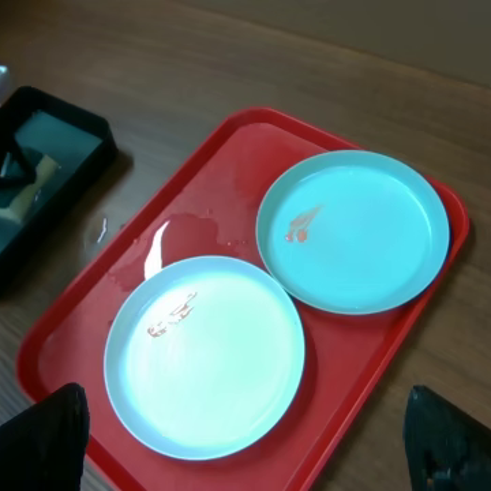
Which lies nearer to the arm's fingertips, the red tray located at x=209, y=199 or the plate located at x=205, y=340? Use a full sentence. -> Weighing the red tray located at x=209, y=199 against the plate located at x=205, y=340, the one closer to the hand is the plate.
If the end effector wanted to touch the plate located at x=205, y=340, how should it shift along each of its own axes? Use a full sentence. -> You'd move 4.0 cm to the left, 18.5 cm down and 27.1 cm forward.
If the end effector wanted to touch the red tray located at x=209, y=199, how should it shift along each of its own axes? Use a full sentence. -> Shift 4.3 cm to the left, 9.1 cm down and 40.2 cm forward.
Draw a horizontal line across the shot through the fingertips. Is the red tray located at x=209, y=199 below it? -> No.
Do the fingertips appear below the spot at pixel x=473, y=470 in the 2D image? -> No.
